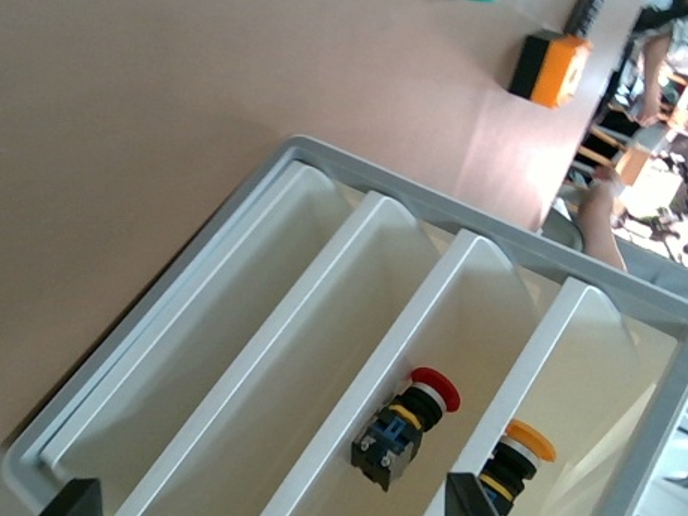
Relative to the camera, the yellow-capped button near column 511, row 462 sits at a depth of 34.5 cm.
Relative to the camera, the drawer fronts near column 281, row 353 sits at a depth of 34.2 cm.
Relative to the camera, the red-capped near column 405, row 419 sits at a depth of 35.8 cm.
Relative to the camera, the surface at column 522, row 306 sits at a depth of 36.7 cm.
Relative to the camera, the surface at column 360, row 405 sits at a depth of 30.7 cm.
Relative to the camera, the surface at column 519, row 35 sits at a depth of 71.3 cm.
